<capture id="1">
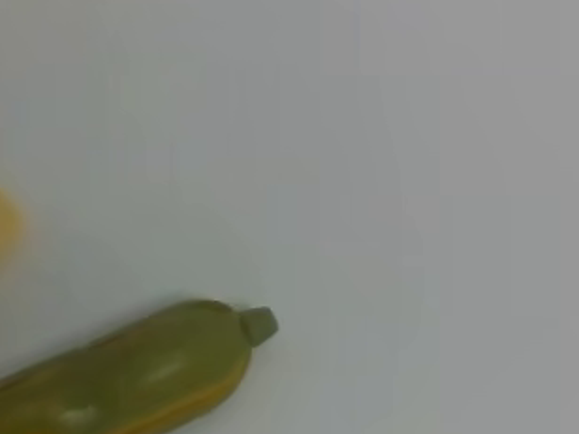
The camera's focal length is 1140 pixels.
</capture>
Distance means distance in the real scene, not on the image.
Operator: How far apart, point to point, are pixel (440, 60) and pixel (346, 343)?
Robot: Approximately 0.160 meters.
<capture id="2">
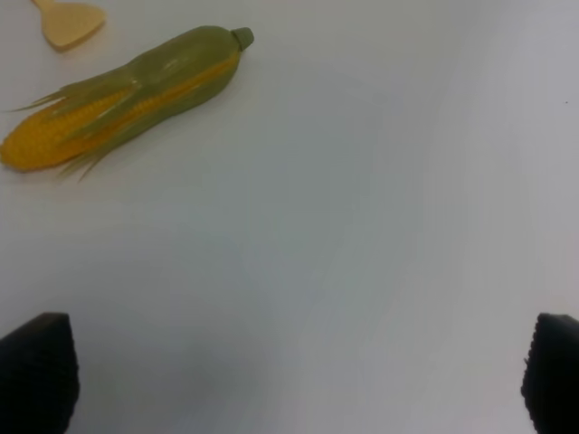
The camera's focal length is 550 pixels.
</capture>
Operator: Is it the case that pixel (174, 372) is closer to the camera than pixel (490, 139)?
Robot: Yes.
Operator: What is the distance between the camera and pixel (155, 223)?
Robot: Approximately 0.392 meters.
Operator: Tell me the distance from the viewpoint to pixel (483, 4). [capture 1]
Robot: Approximately 0.610 meters.
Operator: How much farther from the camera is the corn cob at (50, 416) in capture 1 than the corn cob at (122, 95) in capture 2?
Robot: 0.061 meters.
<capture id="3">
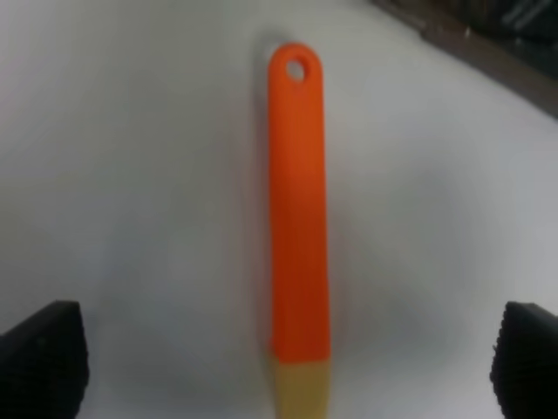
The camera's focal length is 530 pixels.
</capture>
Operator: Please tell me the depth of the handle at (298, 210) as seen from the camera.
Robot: Approximately 0.133 meters.
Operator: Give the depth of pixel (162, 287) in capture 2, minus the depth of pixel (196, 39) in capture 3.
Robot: 0.221 meters.
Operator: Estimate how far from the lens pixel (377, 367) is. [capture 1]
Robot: Approximately 0.521 meters.
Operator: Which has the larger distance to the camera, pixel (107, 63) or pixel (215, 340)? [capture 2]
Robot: Pixel (107, 63).
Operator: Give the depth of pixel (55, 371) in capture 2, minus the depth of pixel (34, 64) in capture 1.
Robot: -0.460 meters.
